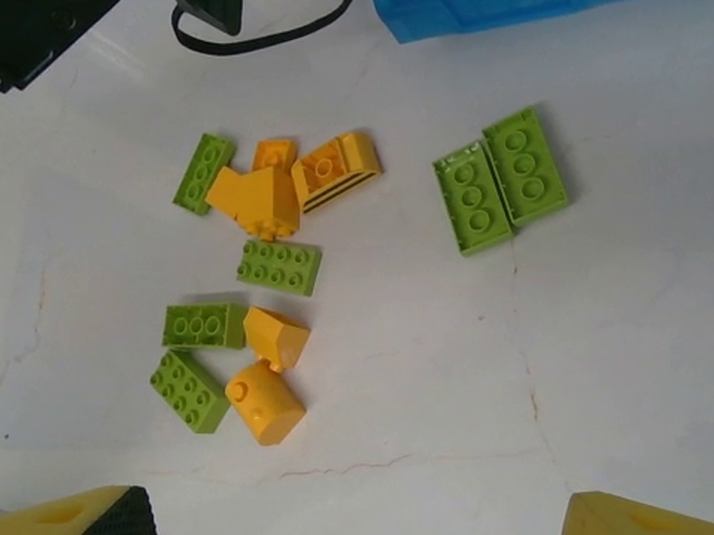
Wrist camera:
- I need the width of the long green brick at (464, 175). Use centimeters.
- 3.2 cm
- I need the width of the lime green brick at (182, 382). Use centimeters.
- 3.5 cm
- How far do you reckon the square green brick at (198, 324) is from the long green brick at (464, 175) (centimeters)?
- 21.5 cm
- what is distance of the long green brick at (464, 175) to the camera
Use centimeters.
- 35.3 cm
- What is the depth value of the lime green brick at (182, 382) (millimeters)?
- 423 mm
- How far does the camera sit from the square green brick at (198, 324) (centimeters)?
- 42.9 cm
